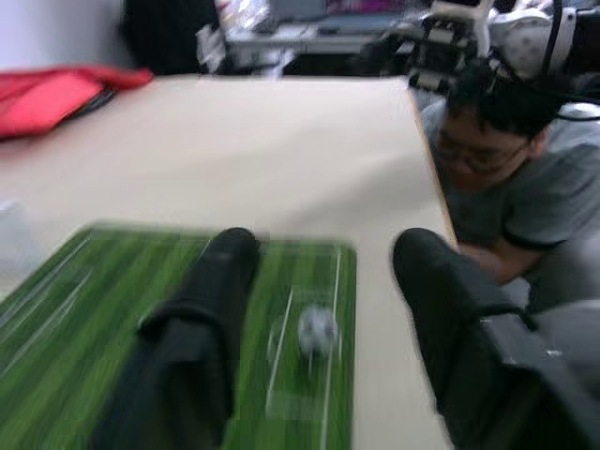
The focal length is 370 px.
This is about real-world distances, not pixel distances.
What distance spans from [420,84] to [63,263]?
1.136 feet

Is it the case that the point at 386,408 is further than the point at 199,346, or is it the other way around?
the point at 386,408

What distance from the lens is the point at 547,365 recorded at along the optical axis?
0.204 ft

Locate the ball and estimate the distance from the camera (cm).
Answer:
(318,330), 22.7 cm

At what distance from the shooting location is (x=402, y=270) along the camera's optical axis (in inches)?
3.96

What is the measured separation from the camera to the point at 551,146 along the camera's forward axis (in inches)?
22.65

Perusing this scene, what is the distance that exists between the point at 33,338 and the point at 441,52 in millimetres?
379

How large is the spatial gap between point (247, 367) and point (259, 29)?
127.8 cm

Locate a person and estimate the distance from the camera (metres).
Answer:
(506,159), 0.516 metres

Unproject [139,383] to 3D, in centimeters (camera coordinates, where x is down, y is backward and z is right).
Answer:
(2.8, -6.4, -2.8)

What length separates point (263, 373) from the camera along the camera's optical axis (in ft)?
0.676

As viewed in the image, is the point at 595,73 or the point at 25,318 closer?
the point at 25,318

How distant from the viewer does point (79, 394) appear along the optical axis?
0.656ft

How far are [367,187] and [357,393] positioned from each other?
238 millimetres

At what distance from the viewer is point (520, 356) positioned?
0.064 meters

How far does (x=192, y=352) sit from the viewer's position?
0.071 m

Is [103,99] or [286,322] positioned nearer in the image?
[286,322]

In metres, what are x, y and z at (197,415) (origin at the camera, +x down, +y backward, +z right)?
(0.039, -0.075, -0.021)

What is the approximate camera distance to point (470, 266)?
79mm
